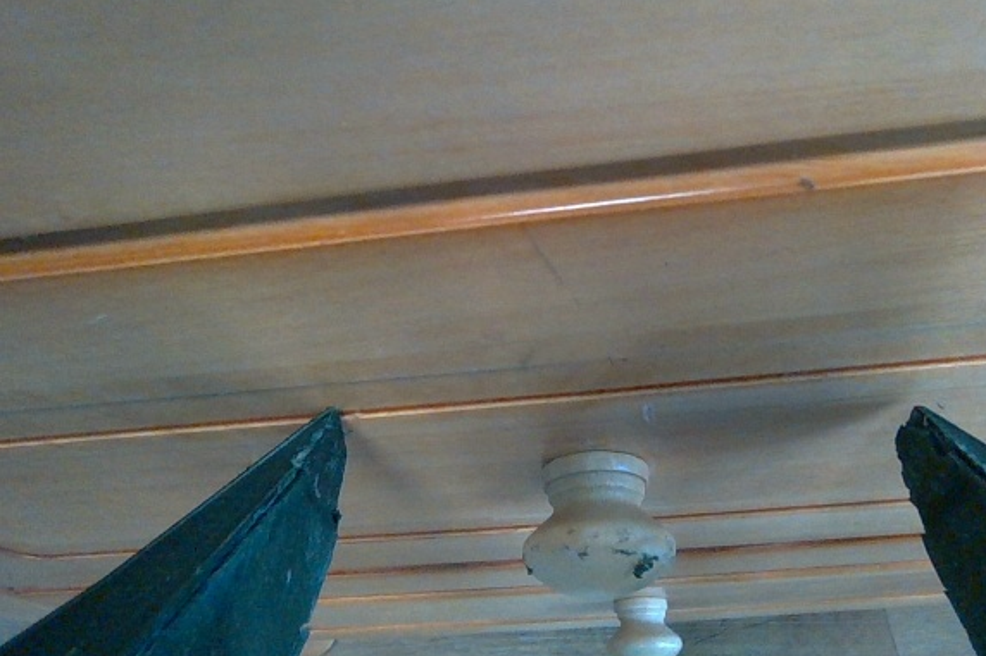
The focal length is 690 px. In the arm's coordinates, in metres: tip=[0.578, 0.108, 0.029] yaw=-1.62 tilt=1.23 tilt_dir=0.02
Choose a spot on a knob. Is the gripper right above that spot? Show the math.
Knob: at (595, 522)
Spot straight below the gripper: (607, 420)
Offset right in the image ≈ -0.004 m
Offset up in the image ≈ -0.010 m
Image right, in the arm's axes = (cos(yaw), sin(yaw)) = (cos(-1.62), sin(-1.62)) = (-0.049, -0.999)
Image up, in the arm's axes = (-sin(yaw), cos(yaw)) = (0.999, -0.049)
Move = offset right · image right + offset up · image up = -0.004 · (-0.049, -0.999) + (-0.010) · (0.999, -0.049) = (-0.010, 0.004) m
New position = tip + move = (0.578, 0.108) + (-0.010, 0.004) = (0.568, 0.112) m
Length of the move = √((-0.010)² + 0.004²) = 0.011 m
Lined up (within 0.02 m)? 0.011 < 0.02, so yes
